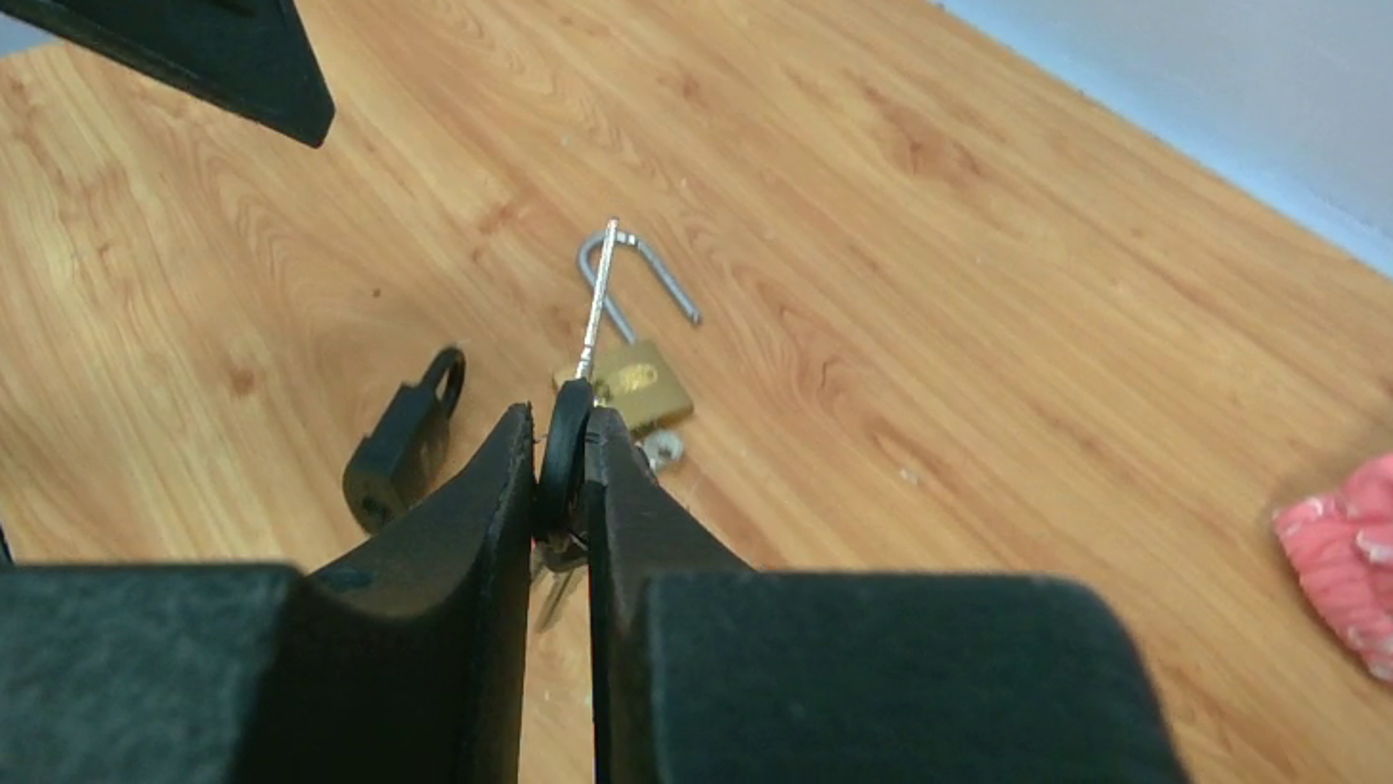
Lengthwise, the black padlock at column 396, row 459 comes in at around 8.7 centimetres.
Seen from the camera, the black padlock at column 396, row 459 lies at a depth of 32.6 centimetres.
